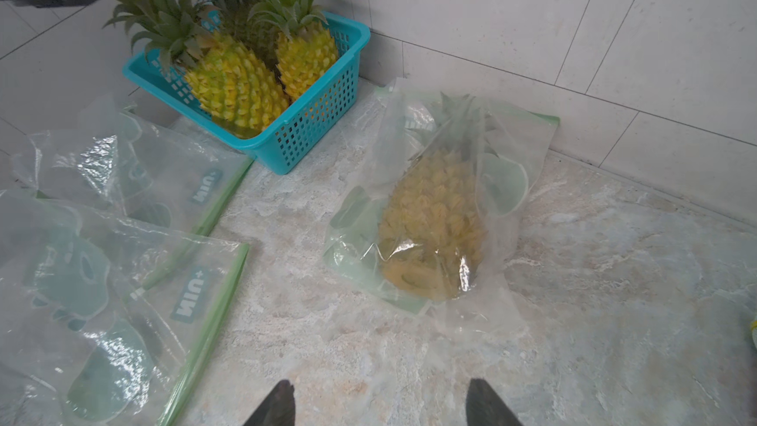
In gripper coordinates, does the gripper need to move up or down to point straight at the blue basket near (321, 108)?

For pointing at the blue basket near (321, 108), the required vertical shift in the gripper frame is up.

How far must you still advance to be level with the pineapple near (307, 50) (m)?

Along where the gripper points, the separation between its tips and the pineapple near (307, 50) is 0.408 m.

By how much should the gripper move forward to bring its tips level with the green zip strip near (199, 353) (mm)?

Ignoring sideways offset, the green zip strip near (199, 353) is ahead of the fingertips along the approach axis by 188 mm.

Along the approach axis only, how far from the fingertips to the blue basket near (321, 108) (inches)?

The along-axis distance from the fingertips to the blue basket near (321, 108) works out to 16.1 in.

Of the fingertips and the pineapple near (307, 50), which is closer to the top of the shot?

The pineapple near (307, 50) is closer to the top edge than the fingertips.

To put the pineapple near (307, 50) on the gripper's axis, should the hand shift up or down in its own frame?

For pointing at the pineapple near (307, 50), the required vertical shift in gripper coordinates is up.

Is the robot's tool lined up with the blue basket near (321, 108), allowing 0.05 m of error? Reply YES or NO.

NO

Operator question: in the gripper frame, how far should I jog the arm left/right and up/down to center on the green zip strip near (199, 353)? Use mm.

In the gripper frame, pointing the fingers straight at the green zip strip near (199, 353) calls for a shift of 219 mm left and 198 mm down.

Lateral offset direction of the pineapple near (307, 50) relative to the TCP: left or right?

The pineapple near (307, 50) lies to the gripper's left.

